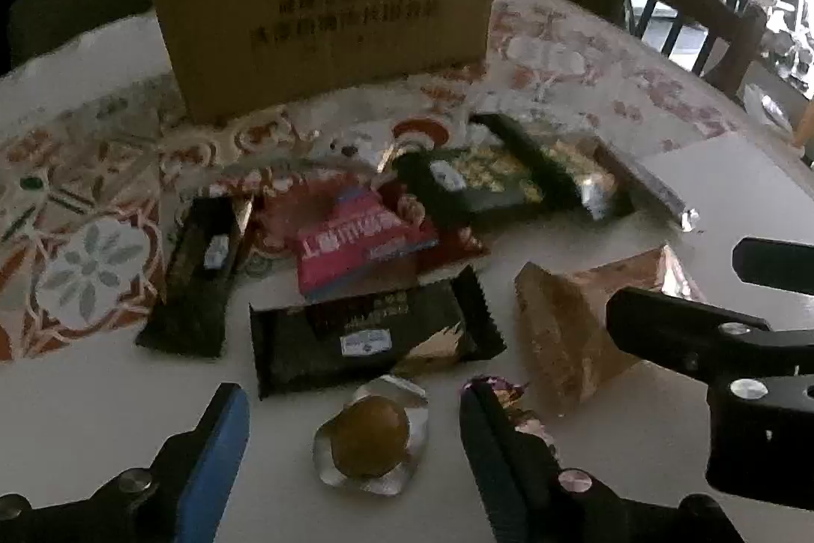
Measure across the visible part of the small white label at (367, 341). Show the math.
Actual span ≈ 1.8 cm
Endpoints: (340, 345), (390, 339)
Apparent span = √((390 − 340)² + (345 − 339)²) = 50 px
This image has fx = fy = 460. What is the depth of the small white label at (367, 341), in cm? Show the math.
Distance = focal length × actual span / apparent span = 460 × 1.8 / 50 = 16.6 cm
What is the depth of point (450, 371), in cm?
16.5
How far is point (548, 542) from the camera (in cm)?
6.2
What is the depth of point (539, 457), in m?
0.080
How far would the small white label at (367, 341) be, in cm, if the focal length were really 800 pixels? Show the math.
Distance = focal length × actual span / apparent span = 800 × 1.8 / 50 = 28.8 cm
